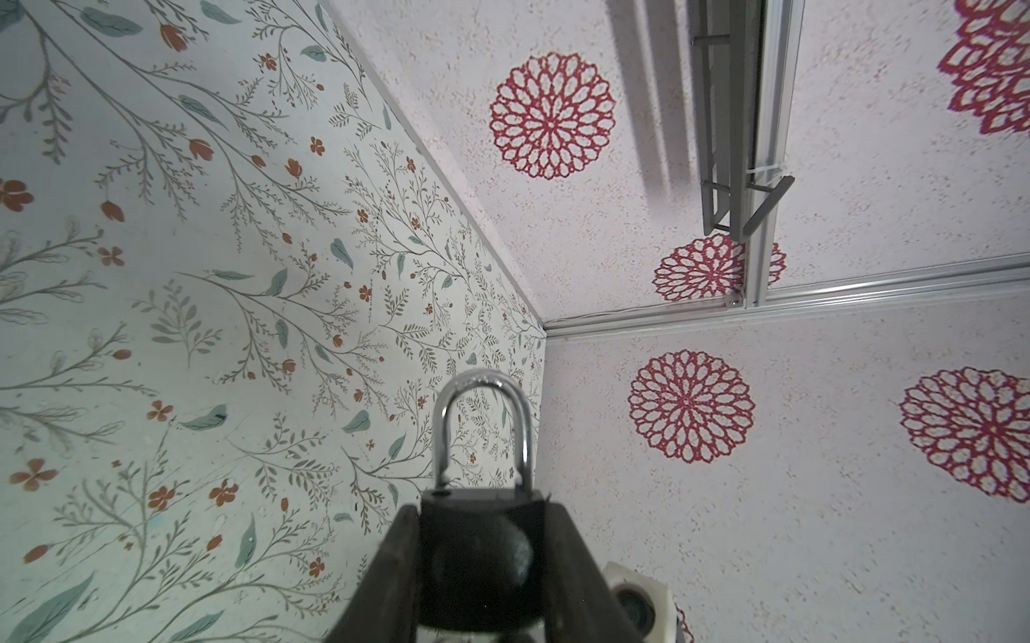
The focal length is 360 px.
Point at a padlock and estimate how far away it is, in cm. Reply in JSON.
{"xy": [480, 572], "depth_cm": 8.6}
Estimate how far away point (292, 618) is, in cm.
28.3
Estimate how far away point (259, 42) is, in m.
0.319
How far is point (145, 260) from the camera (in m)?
0.232
